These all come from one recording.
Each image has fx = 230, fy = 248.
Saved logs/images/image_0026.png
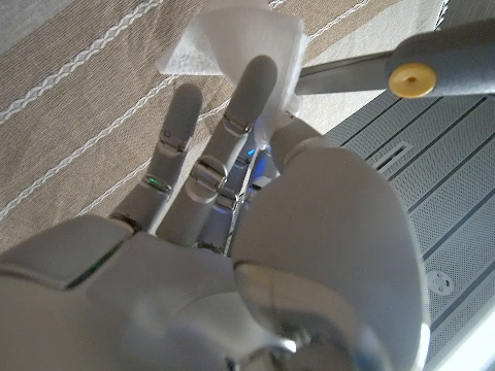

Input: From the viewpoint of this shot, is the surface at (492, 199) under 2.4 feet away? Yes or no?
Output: no
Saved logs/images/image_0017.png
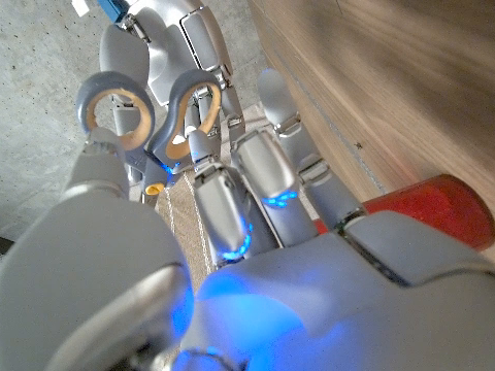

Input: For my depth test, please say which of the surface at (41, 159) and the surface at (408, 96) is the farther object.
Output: the surface at (41, 159)
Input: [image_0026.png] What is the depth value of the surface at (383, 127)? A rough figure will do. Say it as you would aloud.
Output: five feet
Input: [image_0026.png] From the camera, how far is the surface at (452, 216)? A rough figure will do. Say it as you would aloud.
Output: four feet
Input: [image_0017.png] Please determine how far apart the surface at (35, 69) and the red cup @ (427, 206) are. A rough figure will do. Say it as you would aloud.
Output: three feet
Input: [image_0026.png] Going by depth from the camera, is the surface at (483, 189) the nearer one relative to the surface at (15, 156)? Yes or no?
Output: no
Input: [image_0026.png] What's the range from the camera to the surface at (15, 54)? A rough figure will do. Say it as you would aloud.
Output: one foot
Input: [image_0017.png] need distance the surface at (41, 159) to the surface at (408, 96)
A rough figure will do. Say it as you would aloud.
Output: four feet
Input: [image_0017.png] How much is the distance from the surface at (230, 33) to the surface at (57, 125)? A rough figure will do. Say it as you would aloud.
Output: two feet
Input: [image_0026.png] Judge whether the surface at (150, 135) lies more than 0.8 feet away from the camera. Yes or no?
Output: yes
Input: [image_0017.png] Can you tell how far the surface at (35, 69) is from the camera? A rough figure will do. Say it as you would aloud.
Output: two feet
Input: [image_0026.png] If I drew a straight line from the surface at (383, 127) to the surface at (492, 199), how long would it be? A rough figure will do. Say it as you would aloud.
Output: two feet
